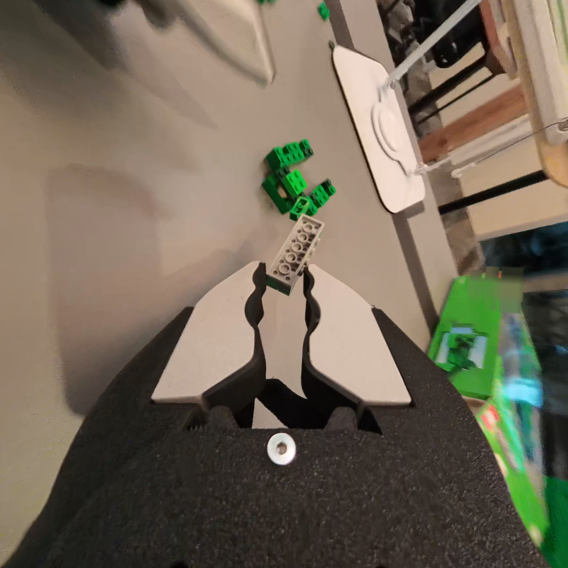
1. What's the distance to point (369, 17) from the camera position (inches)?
About 15.5 in.
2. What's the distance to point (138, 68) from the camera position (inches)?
About 6.1 in.
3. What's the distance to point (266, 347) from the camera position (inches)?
About 7.2 in.
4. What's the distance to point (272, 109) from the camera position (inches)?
About 8.9 in.
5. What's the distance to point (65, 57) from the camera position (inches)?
About 5.2 in.
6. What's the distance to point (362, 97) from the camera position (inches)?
About 13.0 in.
